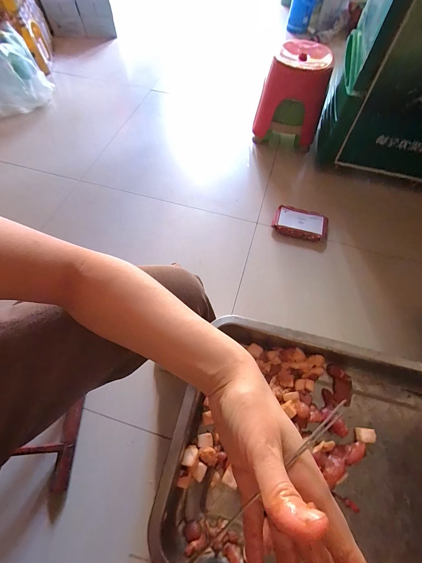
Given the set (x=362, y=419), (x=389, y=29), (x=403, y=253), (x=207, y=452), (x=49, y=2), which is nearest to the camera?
(x=207, y=452)

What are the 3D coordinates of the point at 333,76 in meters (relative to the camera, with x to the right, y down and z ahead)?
(0.603, -1.003, 1.248)

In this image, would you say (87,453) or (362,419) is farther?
(87,453)

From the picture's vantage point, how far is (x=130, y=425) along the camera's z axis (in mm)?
701

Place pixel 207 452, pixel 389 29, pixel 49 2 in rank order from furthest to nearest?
pixel 49 2
pixel 389 29
pixel 207 452

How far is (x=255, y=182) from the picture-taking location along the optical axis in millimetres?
1440

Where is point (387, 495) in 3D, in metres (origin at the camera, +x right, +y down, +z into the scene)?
(0.195, 0.236, 0.282)

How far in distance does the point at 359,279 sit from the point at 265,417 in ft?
3.559

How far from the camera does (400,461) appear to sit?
0.302 meters

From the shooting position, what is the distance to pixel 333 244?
3.533 ft

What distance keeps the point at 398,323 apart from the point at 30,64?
2.064 metres

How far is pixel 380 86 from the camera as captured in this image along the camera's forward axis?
0.961 meters

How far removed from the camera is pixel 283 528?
133 mm

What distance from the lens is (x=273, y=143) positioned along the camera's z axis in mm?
1319

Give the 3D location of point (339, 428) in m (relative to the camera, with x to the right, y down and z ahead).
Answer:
(0.149, 0.170, 0.295)

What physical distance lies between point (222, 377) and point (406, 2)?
1.252m

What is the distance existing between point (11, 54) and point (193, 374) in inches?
67.96

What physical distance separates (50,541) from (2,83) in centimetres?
179.0

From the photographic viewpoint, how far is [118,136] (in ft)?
4.923

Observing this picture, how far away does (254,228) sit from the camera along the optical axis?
106.9cm

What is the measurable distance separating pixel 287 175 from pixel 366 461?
1.288 m

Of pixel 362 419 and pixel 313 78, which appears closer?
pixel 362 419

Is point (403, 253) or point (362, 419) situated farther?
point (403, 253)
